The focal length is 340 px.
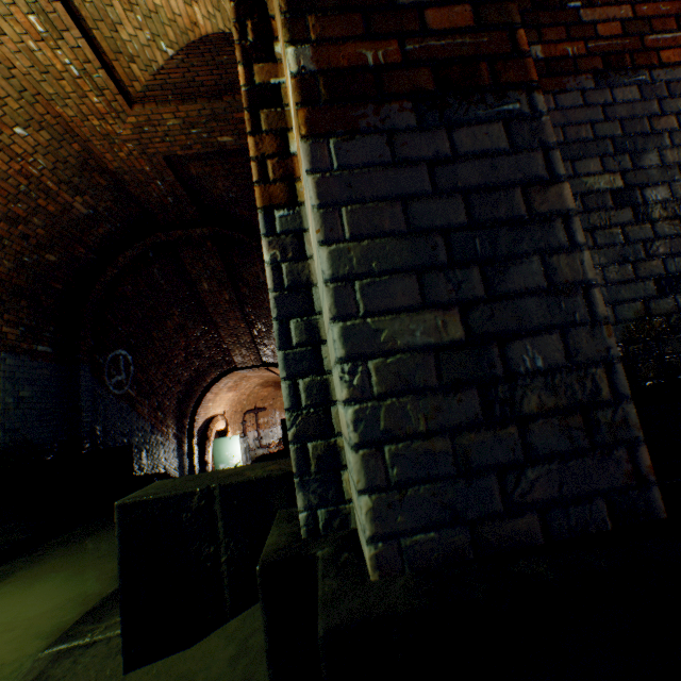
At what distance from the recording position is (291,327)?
106cm

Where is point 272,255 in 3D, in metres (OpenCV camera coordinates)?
(-0.22, -0.27, 1.09)

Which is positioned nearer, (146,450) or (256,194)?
(256,194)

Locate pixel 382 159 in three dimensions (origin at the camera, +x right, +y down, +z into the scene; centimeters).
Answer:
(10, -45, 85)

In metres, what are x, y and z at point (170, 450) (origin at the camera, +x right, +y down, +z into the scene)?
(-4.80, 3.11, 9.62)

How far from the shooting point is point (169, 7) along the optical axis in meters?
2.92

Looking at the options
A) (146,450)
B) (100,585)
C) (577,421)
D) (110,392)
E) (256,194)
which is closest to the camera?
(577,421)

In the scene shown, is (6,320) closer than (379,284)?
No

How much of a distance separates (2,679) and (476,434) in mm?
2281

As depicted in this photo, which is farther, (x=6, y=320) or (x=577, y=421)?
(x=6, y=320)

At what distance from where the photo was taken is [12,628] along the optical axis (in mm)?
1881

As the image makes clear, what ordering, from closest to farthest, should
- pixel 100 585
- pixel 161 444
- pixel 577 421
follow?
1. pixel 577 421
2. pixel 100 585
3. pixel 161 444

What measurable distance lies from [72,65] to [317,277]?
4529 mm

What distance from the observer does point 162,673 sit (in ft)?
3.56

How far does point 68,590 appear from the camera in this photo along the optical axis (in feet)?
7.36

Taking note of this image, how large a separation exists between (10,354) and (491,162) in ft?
22.0

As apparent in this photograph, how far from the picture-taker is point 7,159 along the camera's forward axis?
4250 mm

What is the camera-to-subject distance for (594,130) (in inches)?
67.2

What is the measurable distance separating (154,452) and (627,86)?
405 inches

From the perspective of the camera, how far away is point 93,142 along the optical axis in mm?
4488

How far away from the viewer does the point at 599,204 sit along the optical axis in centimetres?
165

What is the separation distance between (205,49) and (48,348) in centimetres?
524

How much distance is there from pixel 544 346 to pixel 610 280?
1.16 metres
